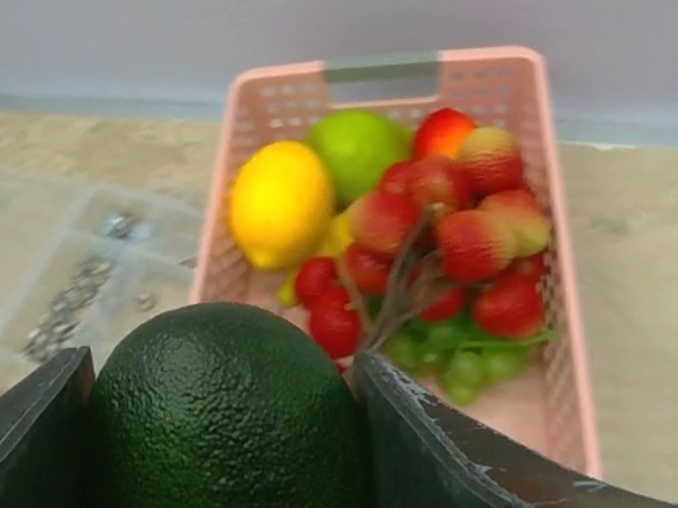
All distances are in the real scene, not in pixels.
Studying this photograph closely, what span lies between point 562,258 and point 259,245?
6.76 inches

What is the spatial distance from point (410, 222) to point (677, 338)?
19.2 cm

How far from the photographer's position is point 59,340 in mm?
486

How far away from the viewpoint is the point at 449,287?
1.270ft

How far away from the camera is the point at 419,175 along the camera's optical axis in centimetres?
38.5

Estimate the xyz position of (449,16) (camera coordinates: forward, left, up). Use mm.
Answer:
(505, -75, 166)

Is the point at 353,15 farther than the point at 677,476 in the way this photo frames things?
Yes

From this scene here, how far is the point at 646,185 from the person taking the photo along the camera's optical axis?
0.512 meters

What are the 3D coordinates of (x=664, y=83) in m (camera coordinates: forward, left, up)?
(0.522, -0.223, 0.119)

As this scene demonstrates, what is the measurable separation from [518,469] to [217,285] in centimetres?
35.9

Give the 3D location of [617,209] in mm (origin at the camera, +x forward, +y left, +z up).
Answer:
(504, -184, 30)

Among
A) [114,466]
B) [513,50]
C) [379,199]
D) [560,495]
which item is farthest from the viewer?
[513,50]

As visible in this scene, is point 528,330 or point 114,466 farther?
point 528,330

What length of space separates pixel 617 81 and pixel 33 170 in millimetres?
476

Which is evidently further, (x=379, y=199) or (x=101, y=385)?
(x=379, y=199)

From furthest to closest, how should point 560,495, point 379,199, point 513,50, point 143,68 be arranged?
1. point 143,68
2. point 513,50
3. point 379,199
4. point 560,495

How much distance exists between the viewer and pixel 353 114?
1.591ft

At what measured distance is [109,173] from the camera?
583 mm

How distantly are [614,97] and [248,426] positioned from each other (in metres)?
0.498

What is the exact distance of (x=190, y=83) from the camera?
24.14 inches

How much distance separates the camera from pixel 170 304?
1.648 ft

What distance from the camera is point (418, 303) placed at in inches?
15.00

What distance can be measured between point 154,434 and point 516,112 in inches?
17.47
